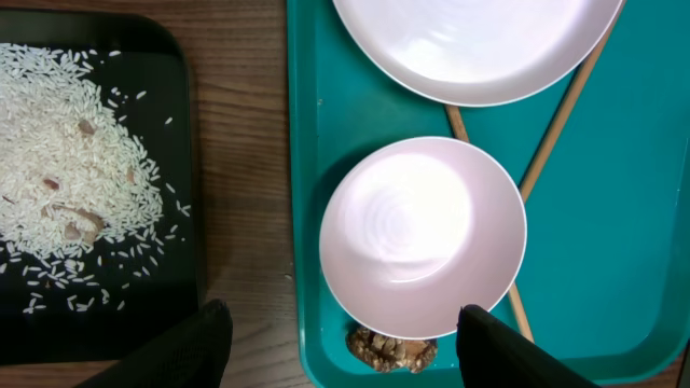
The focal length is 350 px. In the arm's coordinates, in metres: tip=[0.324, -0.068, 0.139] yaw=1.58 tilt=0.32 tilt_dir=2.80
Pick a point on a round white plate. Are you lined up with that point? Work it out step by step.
Round white plate: pixel (475, 53)
Spot straight below the gripper: (322, 219)
Error right in the image ≈ 0.098 m
Error up in the image ≈ 0.102 m
Image right, in the arm's axes = (cos(yaw), sin(yaw)) = (cos(1.58), sin(1.58)) = (-0.009, 1.000)
Image up, in the arm's axes = (-sin(yaw), cos(yaw)) = (-1.000, -0.009)
Move = error right * image right + error up * image up = 0.098 * (-0.009, 1.000) + 0.102 * (-1.000, -0.009) = (-0.103, 0.097) m
New position = tip + move = (0.324, -0.068) + (-0.103, 0.097) = (0.221, 0.029) m
Distance to move = sqrt((-0.103)^2 + 0.097^2) = 0.141 m
Lined up (within 0.02 m)? 0.141 >= 0.02, so no
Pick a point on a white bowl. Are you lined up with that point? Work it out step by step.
White bowl: pixel (423, 243)
Spot straight below the gripper: (322, 219)
Error right in the image ≈ 0.067 m
Error up in the image ≈ -0.020 m
Image right, in the arm's axes = (cos(yaw), sin(yaw)) = (cos(1.58), sin(1.58)) = (-0.009, 1.000)
Image up, in the arm's axes = (-sin(yaw), cos(yaw)) = (-1.000, -0.009)
Move = error right * image right + error up * image up = 0.067 * (-0.009, 1.000) + (-0.020) * (-1.000, -0.009) = (0.019, 0.067) m
New position = tip + move = (0.324, -0.068) + (0.019, 0.067) = (0.343, -0.001) m
Distance to move = sqrt(0.019^2 + 0.067^2) = 0.070 m
Lined up (within 0.02 m)? 0.070 >= 0.02, so no
